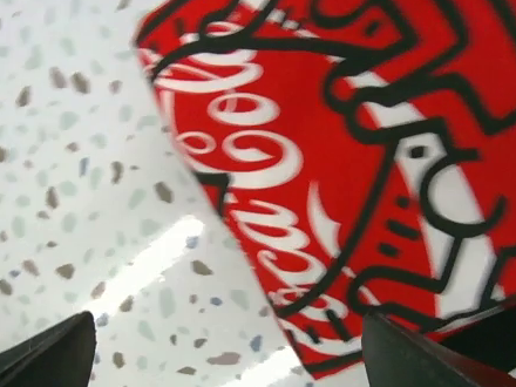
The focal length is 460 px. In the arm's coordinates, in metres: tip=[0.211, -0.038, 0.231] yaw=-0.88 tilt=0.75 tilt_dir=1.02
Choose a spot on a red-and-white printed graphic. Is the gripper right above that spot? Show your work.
Red-and-white printed graphic: pixel (374, 127)
Spot straight below the gripper: (288, 263)
Gap right in the picture ≈ 0.042 m
Gap up in the picture ≈ 0.071 m
Picture right, in the arm's axes = (cos(yaw), sin(yaw)) = (cos(-0.88), sin(-0.88)) = (0.637, -0.771)
Picture up, in the arm's axes = (-sin(yaw), cos(yaw)) = (0.771, 0.637)
Move = gap right · picture right + gap up · picture up = 0.042 · (0.637, -0.771) + 0.071 · (0.771, 0.637) = (0.081, 0.013) m
New position = tip + move = (0.211, -0.038) + (0.081, 0.013) = (0.292, -0.025) m
Distance to move = √(0.081² + 0.013²) = 0.082 m
Lined up (within 0.02 m)? 0.082 ≥ 0.02, so no
